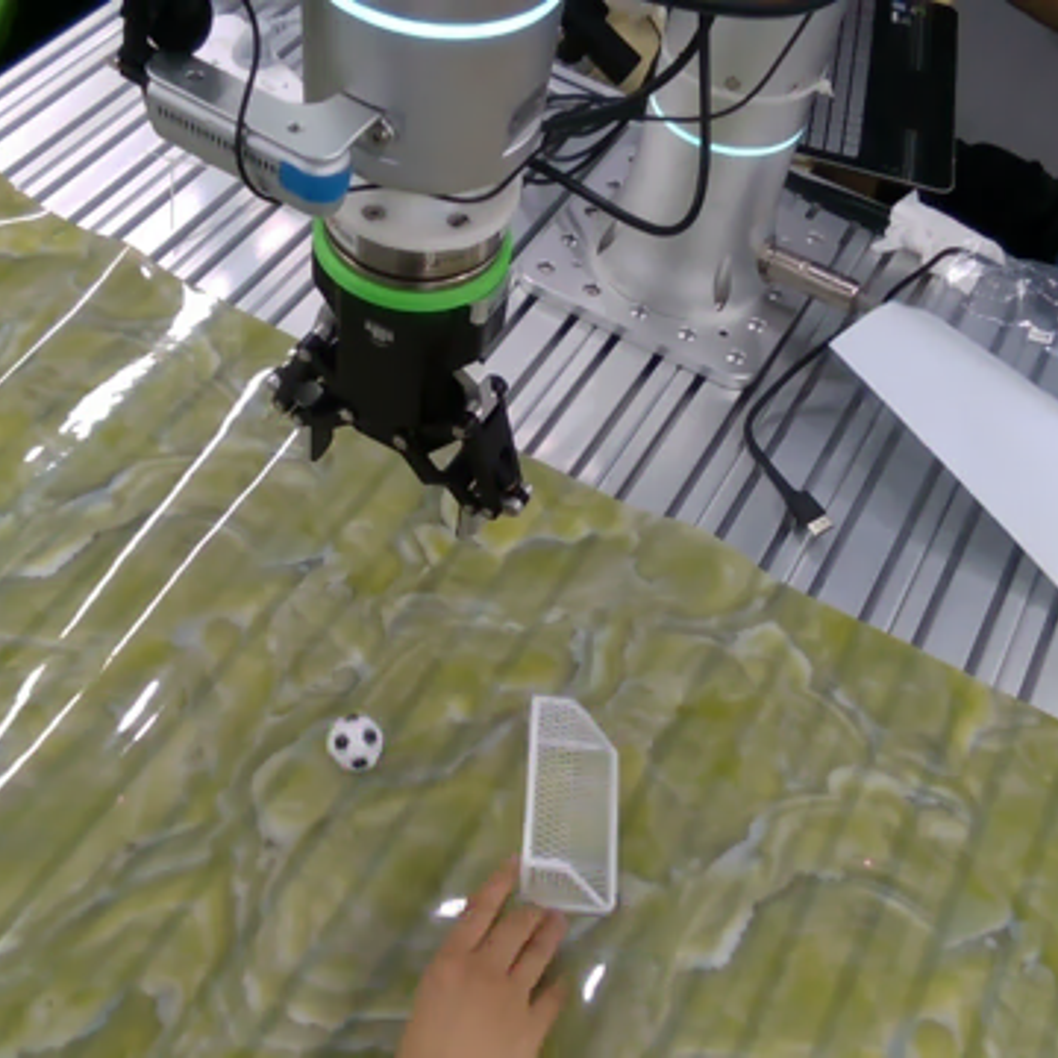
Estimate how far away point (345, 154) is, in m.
0.519
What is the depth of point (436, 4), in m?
0.453
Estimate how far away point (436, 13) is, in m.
0.456
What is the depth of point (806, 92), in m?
1.001
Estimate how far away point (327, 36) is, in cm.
48.4
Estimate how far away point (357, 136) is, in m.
0.508
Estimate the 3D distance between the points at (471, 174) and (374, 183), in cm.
3.8
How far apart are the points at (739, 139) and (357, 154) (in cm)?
57.5
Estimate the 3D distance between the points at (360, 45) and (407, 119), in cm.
3.0
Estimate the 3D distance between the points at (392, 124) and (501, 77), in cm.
4.4
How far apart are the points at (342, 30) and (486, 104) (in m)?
0.058
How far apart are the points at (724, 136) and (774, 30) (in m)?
0.093
